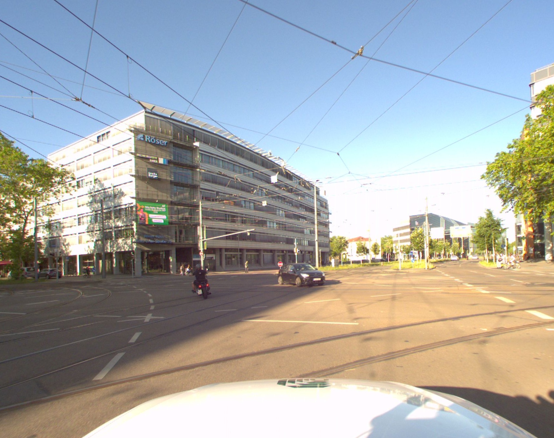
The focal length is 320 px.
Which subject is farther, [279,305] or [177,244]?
[177,244]

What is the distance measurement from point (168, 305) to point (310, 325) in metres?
7.15

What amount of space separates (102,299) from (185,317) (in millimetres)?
8729

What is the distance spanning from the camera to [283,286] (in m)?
18.9

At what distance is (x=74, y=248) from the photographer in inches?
2336

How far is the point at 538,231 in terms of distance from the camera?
173 ft

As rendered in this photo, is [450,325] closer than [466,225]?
Yes

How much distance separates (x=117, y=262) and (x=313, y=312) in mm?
50549

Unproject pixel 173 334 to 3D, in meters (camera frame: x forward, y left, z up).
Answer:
(7.00, 2.32, -2.56)

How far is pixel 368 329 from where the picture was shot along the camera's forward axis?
6.47 metres

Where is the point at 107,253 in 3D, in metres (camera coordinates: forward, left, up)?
(57.18, 29.48, -6.27)

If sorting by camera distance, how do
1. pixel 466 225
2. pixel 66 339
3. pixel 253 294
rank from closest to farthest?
pixel 66 339, pixel 253 294, pixel 466 225

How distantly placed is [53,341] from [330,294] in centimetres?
976

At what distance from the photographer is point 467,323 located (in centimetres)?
643

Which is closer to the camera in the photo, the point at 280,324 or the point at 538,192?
the point at 280,324

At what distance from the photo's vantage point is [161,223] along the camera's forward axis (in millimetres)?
49724

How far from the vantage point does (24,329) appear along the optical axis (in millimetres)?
8309

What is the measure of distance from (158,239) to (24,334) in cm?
4316

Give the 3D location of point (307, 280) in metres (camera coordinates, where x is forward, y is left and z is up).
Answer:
(18.64, -1.86, -3.67)

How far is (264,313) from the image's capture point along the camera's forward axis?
9.05 metres

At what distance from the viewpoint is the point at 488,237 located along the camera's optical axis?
50538 millimetres

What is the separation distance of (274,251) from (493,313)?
66977mm

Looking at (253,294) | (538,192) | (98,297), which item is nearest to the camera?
(253,294)
